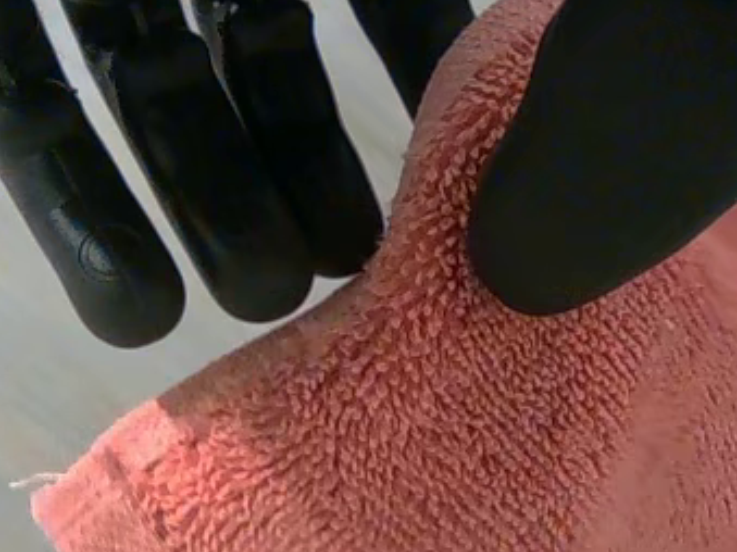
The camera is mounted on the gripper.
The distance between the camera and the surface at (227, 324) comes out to 0.61 m.
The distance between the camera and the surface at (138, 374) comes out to 0.59 m.
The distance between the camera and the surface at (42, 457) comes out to 0.58 m.
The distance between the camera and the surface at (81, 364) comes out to 0.59 m.
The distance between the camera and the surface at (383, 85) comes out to 0.65 m.
